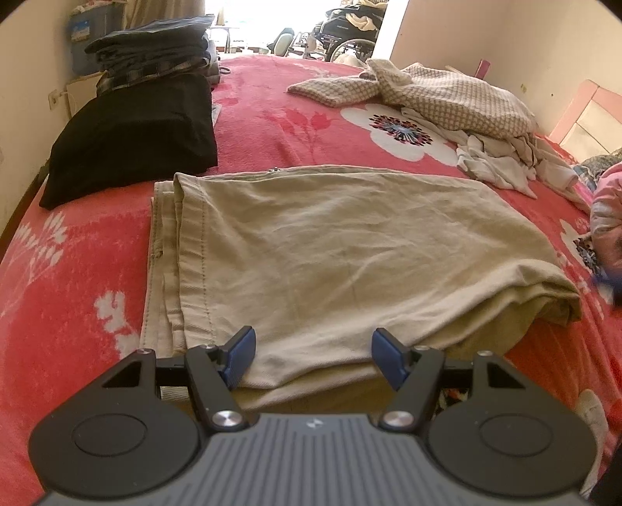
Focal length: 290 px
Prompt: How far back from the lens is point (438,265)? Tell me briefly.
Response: Maybe 222 mm.

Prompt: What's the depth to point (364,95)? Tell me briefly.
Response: Close to 524 mm.

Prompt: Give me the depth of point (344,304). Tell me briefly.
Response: Approximately 189 mm.

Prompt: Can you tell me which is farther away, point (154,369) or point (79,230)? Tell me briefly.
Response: Point (79,230), I'd say.

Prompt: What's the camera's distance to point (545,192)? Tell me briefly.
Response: Estimated at 528 mm.

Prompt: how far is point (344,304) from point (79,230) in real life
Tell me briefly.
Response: Around 246 mm, point to point.

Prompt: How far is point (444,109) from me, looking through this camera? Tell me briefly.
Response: I'd estimate 495 mm.

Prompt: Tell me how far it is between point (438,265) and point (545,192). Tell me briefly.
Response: Close to 584 mm.

